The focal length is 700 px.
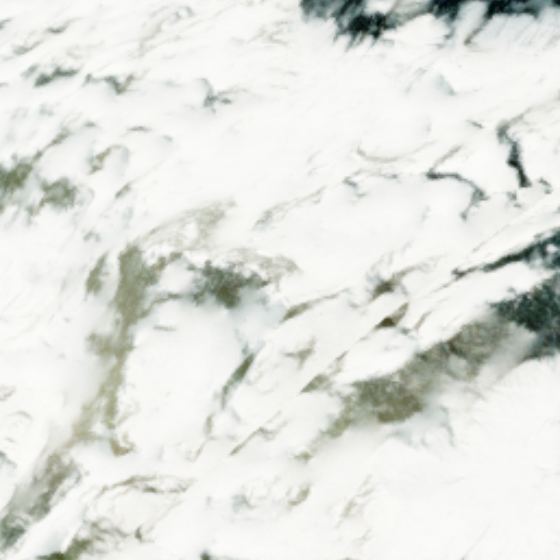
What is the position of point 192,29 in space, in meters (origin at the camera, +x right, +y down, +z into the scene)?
(-0.61, -1.60, 4.87)

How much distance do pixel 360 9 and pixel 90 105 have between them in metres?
1.67

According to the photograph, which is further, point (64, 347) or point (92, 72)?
point (92, 72)

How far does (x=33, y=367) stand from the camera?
3343 millimetres

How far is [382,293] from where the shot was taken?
320cm

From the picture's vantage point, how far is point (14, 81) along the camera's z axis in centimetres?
492

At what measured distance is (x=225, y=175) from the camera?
12.8 ft

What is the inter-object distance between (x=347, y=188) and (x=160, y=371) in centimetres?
124

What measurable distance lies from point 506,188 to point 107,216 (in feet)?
6.45

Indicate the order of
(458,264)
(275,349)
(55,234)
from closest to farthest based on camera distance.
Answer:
(275,349), (458,264), (55,234)

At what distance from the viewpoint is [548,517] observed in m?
2.51

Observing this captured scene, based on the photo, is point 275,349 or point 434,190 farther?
point 434,190

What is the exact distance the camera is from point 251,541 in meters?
2.52

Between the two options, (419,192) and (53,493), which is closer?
(53,493)

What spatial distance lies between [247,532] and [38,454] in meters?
1.11

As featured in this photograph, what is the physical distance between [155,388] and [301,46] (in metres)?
2.47

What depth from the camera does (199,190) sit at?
383 cm

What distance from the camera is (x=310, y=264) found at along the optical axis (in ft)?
10.8

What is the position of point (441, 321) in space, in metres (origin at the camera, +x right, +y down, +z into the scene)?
(0.62, 0.19, 2.98)

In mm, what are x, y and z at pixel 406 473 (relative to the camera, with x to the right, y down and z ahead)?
(460, 739, 2679)

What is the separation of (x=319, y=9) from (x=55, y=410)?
117 inches

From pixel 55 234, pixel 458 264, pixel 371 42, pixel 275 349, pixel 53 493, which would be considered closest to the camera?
pixel 53 493

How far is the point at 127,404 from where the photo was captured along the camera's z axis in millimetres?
2933
